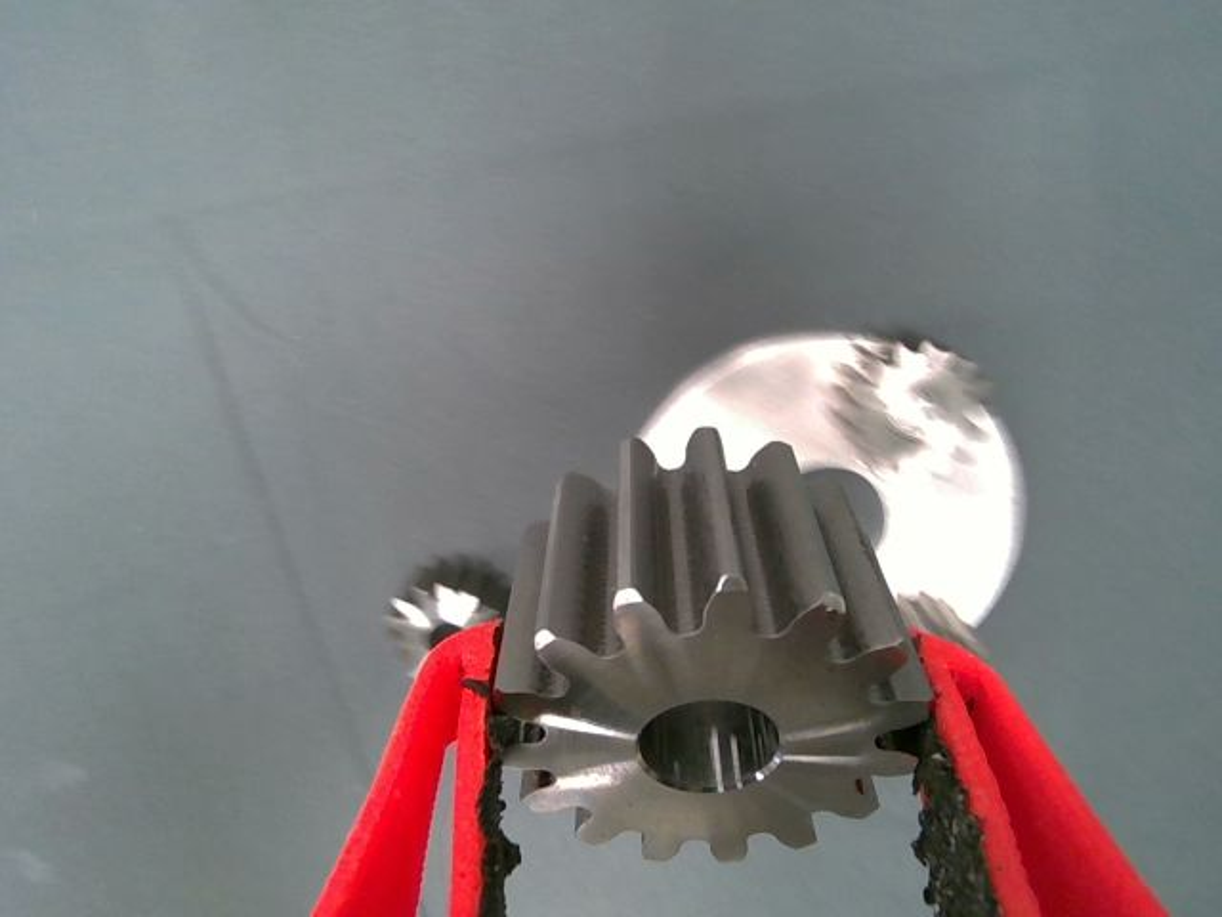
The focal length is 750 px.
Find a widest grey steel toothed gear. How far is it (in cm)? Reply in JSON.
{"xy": [711, 660], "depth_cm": 7.6}
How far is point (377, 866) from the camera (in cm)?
6.3
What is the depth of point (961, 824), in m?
0.07
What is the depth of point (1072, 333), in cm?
23.8
